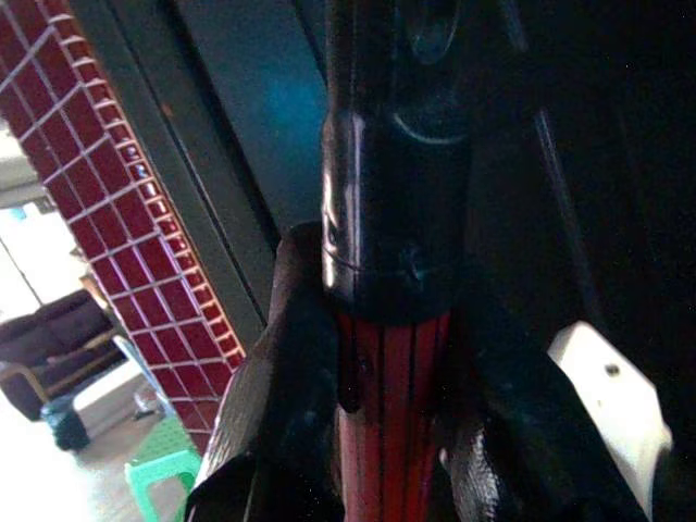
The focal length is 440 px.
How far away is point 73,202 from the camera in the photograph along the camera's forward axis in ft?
1.712

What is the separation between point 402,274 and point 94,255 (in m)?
0.574

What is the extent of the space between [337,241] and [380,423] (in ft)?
0.114

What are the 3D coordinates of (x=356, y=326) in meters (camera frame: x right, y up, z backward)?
(0.001, -0.010, -0.068)

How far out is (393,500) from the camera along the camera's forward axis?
0.091 meters

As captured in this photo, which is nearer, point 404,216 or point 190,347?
point 404,216

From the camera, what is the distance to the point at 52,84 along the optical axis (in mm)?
472

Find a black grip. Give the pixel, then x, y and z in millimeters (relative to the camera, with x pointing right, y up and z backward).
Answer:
[397, 164], at (6, 13, -59)

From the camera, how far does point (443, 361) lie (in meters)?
0.074

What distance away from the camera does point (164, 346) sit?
551 millimetres

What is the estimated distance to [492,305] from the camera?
74 mm

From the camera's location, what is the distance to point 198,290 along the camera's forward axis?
1.635 feet

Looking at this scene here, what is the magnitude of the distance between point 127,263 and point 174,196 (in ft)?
0.392

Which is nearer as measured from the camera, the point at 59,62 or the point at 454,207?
the point at 454,207

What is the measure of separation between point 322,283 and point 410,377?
21mm

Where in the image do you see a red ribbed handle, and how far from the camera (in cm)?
(393, 435), 8.0 cm

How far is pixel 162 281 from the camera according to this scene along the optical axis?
50.9 cm

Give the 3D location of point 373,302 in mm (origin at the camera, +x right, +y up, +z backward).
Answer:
(3, -6, -65)
